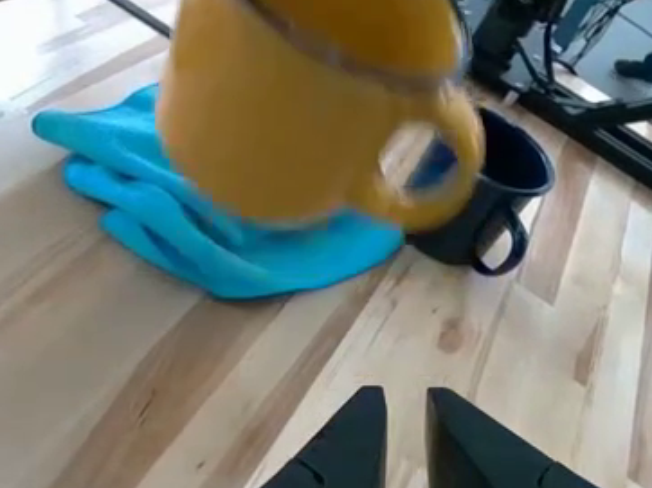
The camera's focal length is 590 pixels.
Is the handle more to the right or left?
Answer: right
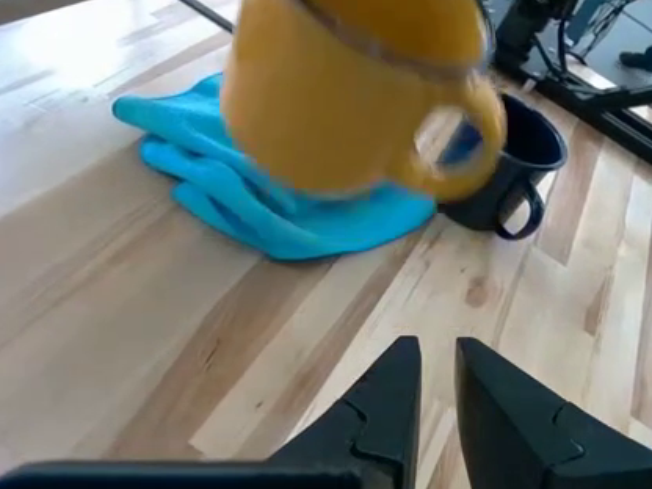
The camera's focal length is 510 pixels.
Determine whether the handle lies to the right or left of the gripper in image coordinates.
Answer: right
